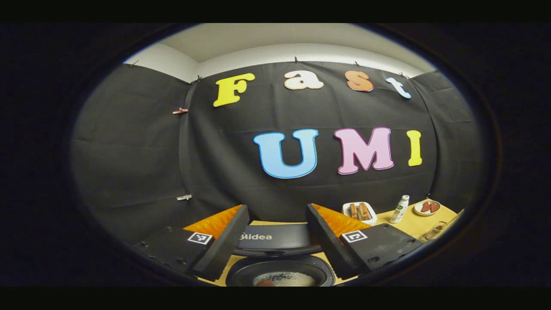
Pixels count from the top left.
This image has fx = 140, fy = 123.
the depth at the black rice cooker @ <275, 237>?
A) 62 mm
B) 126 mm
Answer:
B
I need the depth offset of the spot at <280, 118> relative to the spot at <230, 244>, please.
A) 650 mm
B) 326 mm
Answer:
A
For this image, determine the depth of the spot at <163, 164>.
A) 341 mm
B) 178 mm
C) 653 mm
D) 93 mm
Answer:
C
